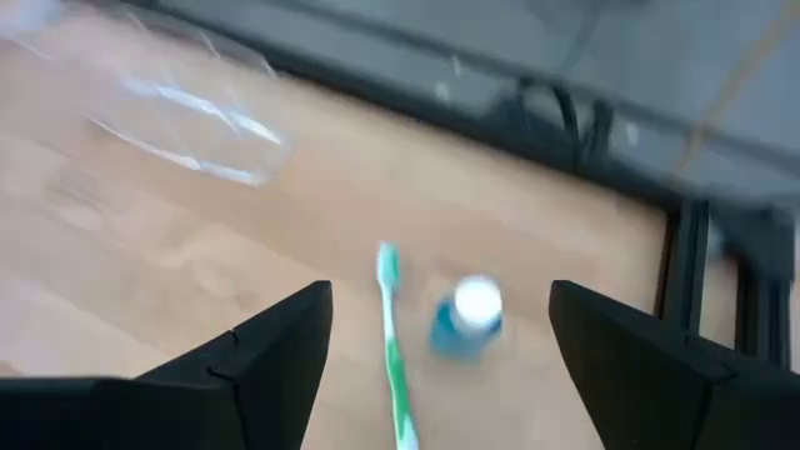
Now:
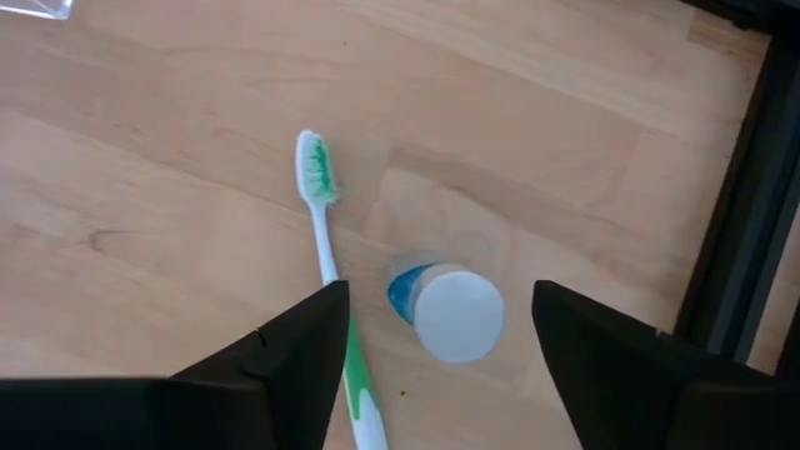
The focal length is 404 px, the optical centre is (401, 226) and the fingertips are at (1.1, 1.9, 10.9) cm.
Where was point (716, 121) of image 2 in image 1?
[646, 261]
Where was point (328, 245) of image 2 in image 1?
[390, 312]
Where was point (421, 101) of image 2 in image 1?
[455, 236]
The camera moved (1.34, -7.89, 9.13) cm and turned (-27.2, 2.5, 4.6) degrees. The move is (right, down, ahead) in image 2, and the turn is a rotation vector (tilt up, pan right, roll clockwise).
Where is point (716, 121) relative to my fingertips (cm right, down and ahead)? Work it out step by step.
In image 1: (646, 261)
Lens distortion: small
With the camera's turn undone = (646, 261) rotated by (27.2, -2.5, -4.6) degrees = (636, 41)
Parallax in x = 636 − 716 = -80 px
Pixels from centre = 636 − 401 = 235 px
Depth = (focal length × move right − pixels from centre × move ahead) / parallax = (404 × 1.34 − 235 × 9.13) / (-80) = (541.36 − 2145.55) / (-80) = -1604.19 / (-80) = 20.1 cm
Right of the camera ≈ 15.9 cm
Down from the camera ≈ -5.3 cm
From the fingertips = (right, down, depth) − fingertips = (15.9, -5.3, 20.1) − (1.1, 1.9, 10.9) = (14.8, -7.2, 9.2) cm
If I closed now, would that point be between the fingertips? no
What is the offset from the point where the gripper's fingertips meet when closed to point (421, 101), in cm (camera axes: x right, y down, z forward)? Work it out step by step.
In image 1: (455, 236)
Lens distortion: small
With the camera's turn undone = (455, 236) rotated by (27.2, -2.5, -4.6) degrees = (434, 27)
Parallax in y = 27 − 101 = -74 px
Pixels from centre = 27 − 226 = -199 px
Depth = (focal length × move down − pixels from centre × move ahead) / parallax = (404 × (-7.89) − (-199) × 9.13) / (-74) = (-3187.56 − (-1816.87)) / (-74) = -1370.69 / (-74) = 18.5 cm
Right of the camera = (x − centre x) × depth / focal length = (421 − 401) × 18.5 / 404 = 0.9 cm
Down from the camera = (y − centre y) × depth / focal length = (101 − 226) × 18.5 / 404 = -5.7 cm
From the fingertips = (right, down, depth) − fingertips = (0.9, -5.7, 18.5) − (1.1, 1.9, 10.9) = (-0.2, -7.6, 7.6) cm
If I closed now, would that point be between the fingertips? no
